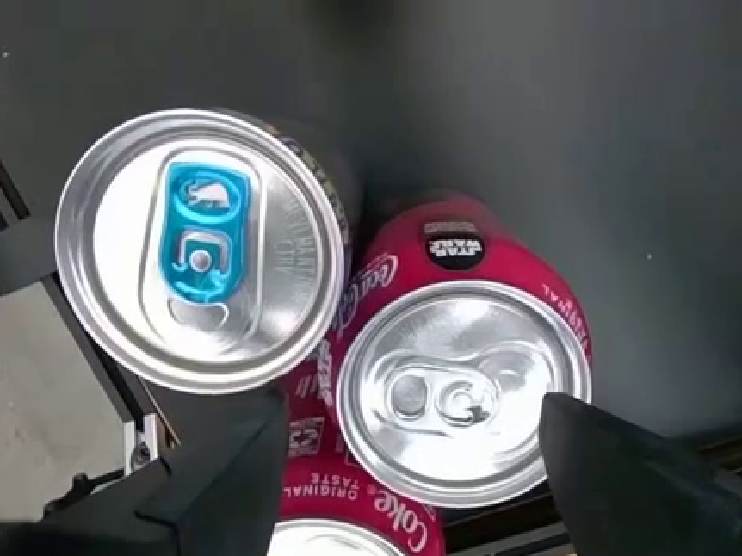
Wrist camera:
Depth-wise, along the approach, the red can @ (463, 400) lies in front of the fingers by 1.5 cm.
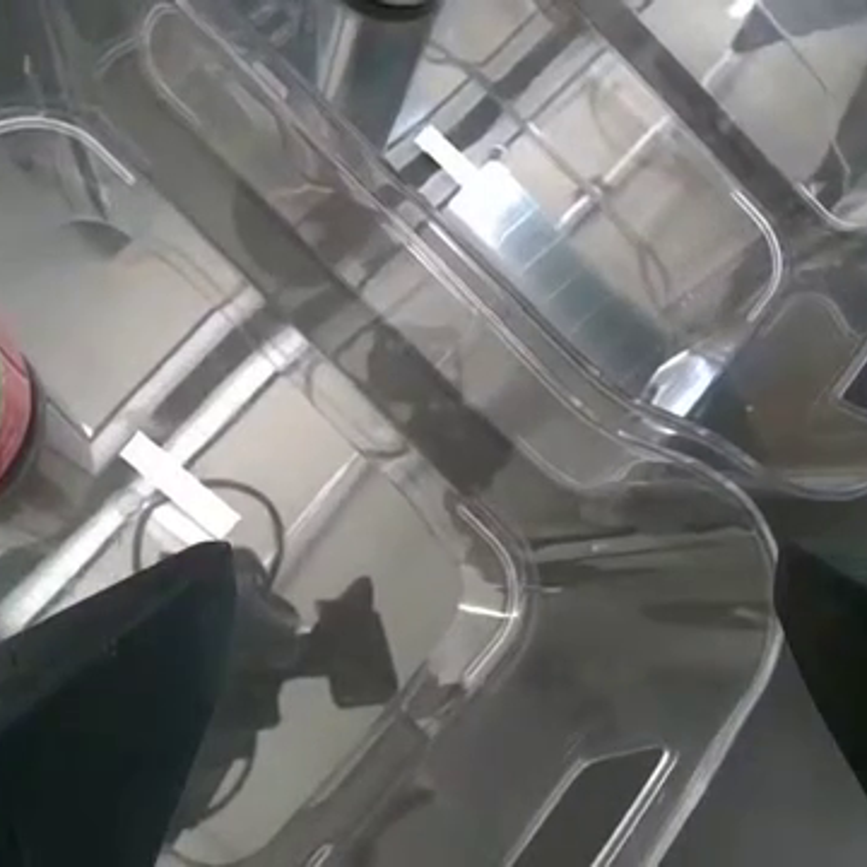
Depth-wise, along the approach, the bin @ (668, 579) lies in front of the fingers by 7.5 cm.
